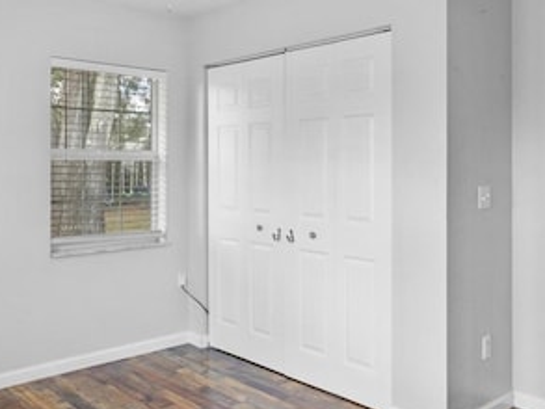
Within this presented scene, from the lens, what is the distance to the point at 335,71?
3.58 meters

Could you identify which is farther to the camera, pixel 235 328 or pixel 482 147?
pixel 235 328

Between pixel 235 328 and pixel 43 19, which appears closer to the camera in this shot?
pixel 43 19

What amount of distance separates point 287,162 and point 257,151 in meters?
0.29

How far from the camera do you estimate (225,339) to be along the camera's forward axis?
175 inches

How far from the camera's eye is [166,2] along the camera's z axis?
3.99 metres

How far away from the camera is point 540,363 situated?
3.61 m

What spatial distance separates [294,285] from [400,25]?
1.73 m

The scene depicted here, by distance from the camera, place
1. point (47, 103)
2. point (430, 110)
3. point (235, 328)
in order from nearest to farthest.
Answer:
point (430, 110)
point (47, 103)
point (235, 328)

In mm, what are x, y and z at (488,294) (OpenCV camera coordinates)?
(1136, 462, 3484)

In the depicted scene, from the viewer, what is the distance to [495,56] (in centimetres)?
340

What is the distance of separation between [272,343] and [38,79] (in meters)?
2.28

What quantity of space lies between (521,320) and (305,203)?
1.35m

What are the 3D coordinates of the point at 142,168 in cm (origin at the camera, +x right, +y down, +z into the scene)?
(-96, -27, 437)

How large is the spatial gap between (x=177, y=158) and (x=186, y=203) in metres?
0.35

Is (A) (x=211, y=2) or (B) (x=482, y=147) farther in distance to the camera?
(A) (x=211, y=2)

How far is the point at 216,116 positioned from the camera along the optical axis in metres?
4.37

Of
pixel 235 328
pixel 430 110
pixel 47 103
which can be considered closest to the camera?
pixel 430 110

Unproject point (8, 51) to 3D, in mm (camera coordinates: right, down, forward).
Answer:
(-1617, -934, 3495)

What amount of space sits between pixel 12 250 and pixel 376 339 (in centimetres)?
219

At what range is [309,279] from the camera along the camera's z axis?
12.7ft

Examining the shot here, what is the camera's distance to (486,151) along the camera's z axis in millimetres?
3379

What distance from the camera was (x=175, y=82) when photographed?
14.5 ft
